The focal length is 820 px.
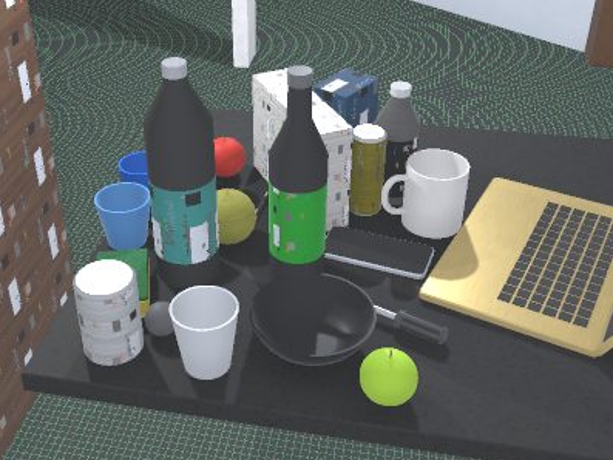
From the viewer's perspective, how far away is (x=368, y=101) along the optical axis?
1274mm

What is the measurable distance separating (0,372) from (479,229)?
37.34 inches

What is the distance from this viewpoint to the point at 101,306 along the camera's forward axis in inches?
36.34

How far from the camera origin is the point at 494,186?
131.4cm

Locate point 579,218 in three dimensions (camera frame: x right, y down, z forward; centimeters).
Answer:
(40.1, -1.9, 124.2)

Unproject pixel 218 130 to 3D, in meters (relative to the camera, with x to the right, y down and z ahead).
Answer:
(-0.161, -0.182, 1.475)

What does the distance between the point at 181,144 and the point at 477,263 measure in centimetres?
44.6

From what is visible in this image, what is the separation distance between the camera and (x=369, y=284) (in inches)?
44.18

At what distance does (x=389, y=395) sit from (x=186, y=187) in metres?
0.351

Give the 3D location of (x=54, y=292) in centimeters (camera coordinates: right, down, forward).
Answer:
(-55.3, 13.7, 176.9)

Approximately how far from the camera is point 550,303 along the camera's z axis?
108.1cm

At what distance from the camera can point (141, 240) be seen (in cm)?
117.1

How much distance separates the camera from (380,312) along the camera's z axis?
1.057 m

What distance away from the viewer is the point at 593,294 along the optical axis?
43.25 inches

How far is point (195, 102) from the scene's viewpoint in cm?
98.1
